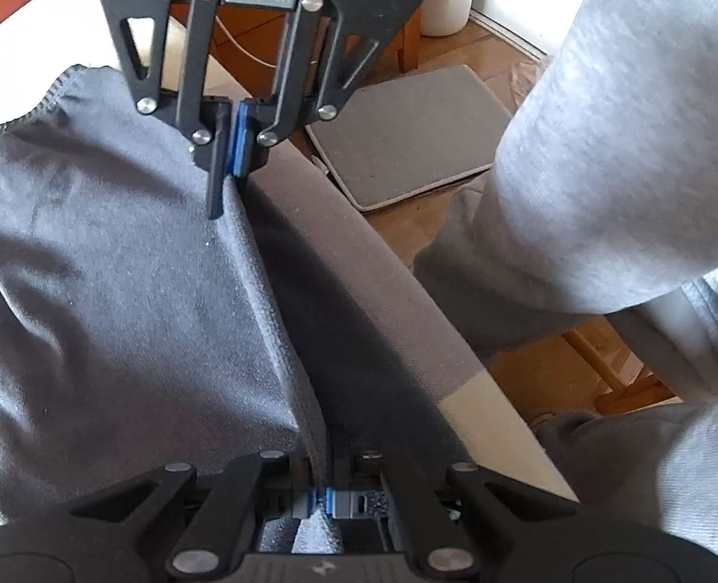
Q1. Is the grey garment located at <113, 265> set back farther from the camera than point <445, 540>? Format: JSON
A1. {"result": true}

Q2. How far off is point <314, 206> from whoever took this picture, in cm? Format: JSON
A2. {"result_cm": 18.3}

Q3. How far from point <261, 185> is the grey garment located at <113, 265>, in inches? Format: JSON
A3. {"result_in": 3.1}

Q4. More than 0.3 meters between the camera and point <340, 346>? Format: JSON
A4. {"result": false}

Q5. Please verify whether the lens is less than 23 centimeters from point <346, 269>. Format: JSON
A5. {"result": true}

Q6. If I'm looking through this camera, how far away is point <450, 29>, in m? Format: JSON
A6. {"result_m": 0.909}

